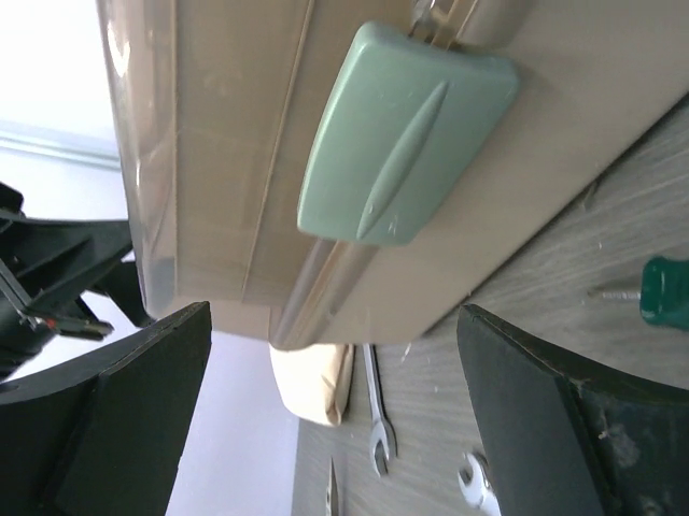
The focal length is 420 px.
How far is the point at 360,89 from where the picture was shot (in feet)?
0.440

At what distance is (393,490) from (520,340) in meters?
0.304

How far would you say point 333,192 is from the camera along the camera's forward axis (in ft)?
0.556

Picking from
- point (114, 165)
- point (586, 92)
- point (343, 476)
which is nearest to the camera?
point (586, 92)

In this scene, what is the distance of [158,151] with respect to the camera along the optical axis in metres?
0.186

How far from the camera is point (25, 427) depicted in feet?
0.204

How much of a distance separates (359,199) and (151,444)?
0.369 feet

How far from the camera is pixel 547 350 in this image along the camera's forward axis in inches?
3.85

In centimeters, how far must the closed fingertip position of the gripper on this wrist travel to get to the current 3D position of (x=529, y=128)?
10.7

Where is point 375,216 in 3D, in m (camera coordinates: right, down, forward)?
(0.015, -0.020, 0.180)

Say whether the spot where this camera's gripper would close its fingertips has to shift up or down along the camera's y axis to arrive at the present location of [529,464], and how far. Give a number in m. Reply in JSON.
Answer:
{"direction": "down", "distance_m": 0.028}

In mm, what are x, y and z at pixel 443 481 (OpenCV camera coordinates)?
(71, 149, 286)

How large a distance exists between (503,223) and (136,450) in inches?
7.36

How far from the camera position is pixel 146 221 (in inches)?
8.79

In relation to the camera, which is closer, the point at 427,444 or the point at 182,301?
the point at 182,301

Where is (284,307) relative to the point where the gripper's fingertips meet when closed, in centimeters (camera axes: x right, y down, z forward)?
(-3.3, 1.2, 12.9)

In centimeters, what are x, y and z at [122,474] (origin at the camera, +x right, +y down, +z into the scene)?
(-4.6, 4.5, 8.9)

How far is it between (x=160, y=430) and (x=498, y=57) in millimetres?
150

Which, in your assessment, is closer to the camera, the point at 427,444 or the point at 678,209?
the point at 678,209

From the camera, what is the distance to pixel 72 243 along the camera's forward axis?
0.279 metres

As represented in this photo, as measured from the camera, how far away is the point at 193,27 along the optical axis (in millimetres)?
145

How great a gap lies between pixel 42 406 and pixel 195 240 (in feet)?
0.582

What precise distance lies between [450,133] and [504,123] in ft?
0.097

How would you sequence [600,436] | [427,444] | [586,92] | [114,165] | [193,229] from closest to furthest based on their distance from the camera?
[600,436] → [586,92] → [193,229] → [427,444] → [114,165]

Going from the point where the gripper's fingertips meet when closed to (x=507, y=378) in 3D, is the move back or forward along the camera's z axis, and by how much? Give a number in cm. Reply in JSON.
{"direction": "back", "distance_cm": 4.4}

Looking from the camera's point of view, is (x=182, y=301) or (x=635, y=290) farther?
(x=182, y=301)

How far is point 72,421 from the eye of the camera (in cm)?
7.3
